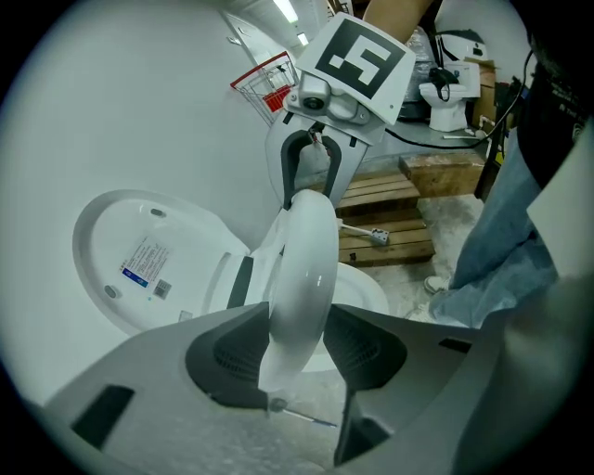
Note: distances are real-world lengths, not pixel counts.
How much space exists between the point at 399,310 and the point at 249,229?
0.970m

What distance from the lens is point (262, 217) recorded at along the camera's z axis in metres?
0.931

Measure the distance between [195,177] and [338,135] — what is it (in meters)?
0.662

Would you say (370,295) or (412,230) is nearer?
(370,295)

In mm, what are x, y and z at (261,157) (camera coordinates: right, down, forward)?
(-271, -597, 960)

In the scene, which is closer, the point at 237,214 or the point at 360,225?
the point at 237,214

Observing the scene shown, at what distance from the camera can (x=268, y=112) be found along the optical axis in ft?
3.155

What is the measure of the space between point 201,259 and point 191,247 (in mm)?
54

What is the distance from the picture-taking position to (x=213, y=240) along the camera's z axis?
47.3cm

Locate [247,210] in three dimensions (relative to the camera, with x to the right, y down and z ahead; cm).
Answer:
(-30.0, -15.7, 81.1)

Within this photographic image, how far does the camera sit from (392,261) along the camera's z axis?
69.7 cm

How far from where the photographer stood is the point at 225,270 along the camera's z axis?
48.1 cm

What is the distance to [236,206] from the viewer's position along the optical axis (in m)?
0.733

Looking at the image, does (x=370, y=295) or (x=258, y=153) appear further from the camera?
(x=258, y=153)

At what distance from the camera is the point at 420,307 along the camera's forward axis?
52.5cm

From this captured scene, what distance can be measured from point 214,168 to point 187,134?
21.6 centimetres

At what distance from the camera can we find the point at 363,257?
74.8cm
